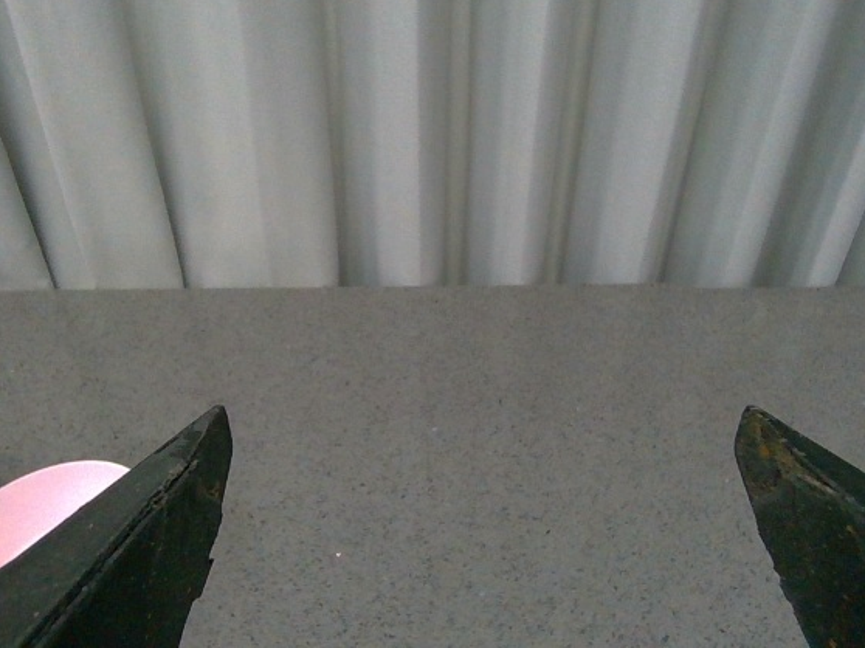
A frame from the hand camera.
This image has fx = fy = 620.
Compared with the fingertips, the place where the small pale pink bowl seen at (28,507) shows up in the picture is lower.
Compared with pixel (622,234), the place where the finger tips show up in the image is lower.
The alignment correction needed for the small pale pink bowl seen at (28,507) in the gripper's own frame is 26.0 centimeters left and 25.1 centimeters down.
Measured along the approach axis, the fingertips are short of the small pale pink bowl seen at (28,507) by 19.1 centimeters.
